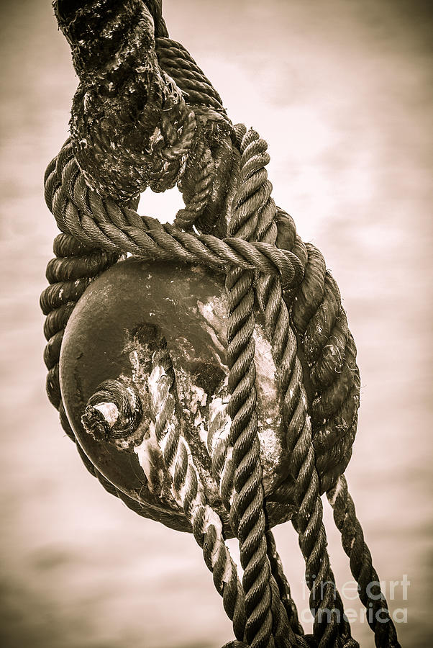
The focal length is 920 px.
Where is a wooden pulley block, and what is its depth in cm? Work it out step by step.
Pixel: (157, 371)
Edges: (109, 269), (230, 535)
Size in pixels = √((230 - 109)² + (535 - 269)²) = 292 px
Actual size ≈ 25.0 cm
Depth = focal length × actual size / size in pixels = 920 × 25.0 / 292 = 78.8 cm
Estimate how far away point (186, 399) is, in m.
0.789
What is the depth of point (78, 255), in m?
0.848
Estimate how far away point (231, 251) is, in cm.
75.2
